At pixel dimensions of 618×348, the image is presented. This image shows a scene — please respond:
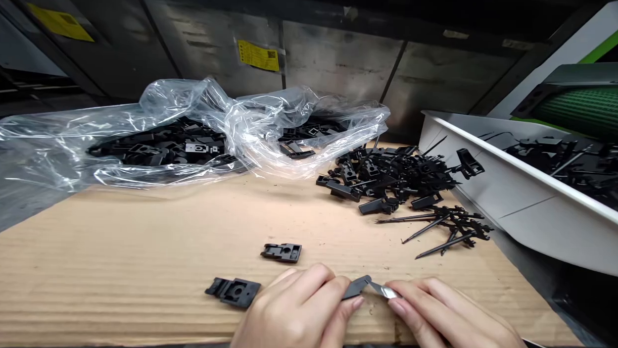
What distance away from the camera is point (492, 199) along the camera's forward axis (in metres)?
0.214

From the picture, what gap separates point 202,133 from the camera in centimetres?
31.2

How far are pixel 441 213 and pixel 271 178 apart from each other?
0.898 feet

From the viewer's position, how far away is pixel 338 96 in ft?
1.105

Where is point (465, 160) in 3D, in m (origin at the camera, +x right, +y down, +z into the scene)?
(0.234, -0.028, 0.204)

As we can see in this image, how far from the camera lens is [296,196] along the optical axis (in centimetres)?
24.8

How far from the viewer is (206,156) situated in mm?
277

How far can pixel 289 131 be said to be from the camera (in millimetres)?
378

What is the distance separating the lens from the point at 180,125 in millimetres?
356

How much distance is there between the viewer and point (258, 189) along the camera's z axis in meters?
0.257

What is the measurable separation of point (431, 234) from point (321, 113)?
1.315ft

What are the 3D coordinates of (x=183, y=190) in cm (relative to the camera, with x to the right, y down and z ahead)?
(-17.5, 3.1, 25.3)

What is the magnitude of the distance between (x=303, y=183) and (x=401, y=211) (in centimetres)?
16.7

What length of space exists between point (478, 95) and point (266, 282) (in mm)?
672

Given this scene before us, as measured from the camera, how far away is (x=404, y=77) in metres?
0.353

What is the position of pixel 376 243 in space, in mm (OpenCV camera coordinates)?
(84, 114, 184)

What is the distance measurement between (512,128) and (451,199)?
0.421m
